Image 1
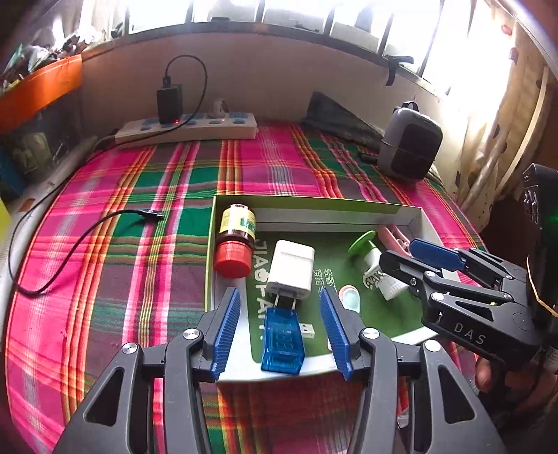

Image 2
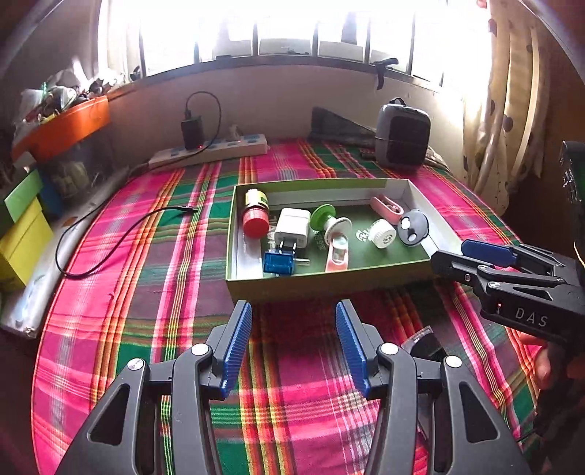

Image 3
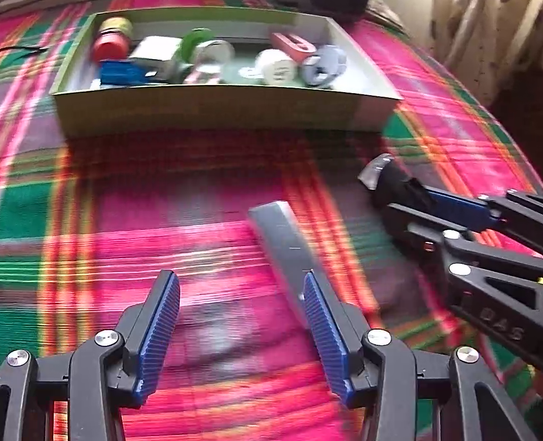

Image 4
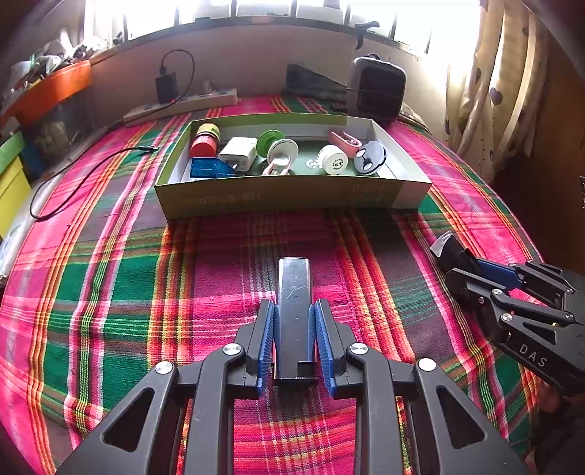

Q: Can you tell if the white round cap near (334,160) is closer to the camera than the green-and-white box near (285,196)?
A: no
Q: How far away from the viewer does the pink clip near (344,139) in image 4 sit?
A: About 261 mm from the camera.
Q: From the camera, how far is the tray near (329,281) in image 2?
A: Its depth is about 176 mm.
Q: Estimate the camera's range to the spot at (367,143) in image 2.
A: Roughly 486 mm from the viewpoint.
